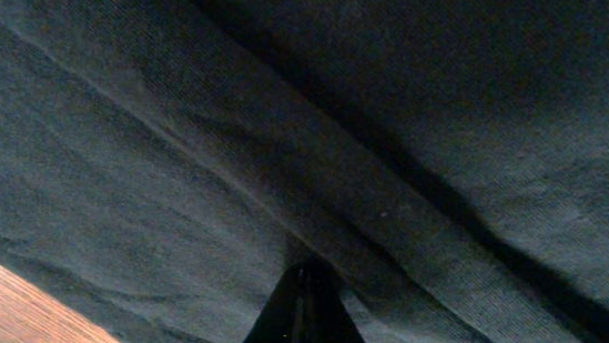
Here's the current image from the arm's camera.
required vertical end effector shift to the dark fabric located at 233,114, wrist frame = 1.9 inches up
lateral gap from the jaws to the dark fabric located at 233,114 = 0.6 inches left
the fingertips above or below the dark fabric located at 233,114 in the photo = below
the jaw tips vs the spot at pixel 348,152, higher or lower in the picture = lower
